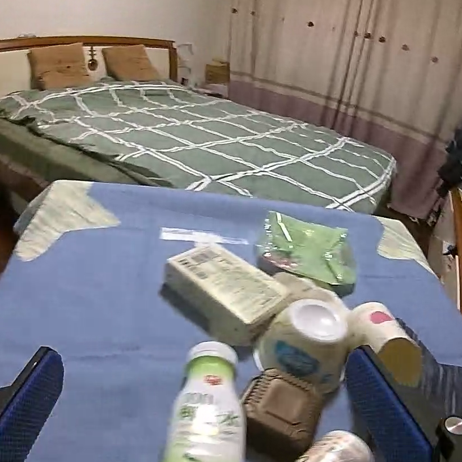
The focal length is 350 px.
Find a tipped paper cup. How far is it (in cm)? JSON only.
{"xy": [388, 337], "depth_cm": 25.0}
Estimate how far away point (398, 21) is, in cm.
210.7
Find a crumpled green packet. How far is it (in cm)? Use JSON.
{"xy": [308, 251], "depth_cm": 44.6}
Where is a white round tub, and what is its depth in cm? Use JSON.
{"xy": [302, 345], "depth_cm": 27.5}
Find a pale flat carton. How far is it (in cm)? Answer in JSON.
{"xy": [226, 291], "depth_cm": 34.2}
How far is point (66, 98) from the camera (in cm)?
181.9
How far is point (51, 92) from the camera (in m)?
1.82
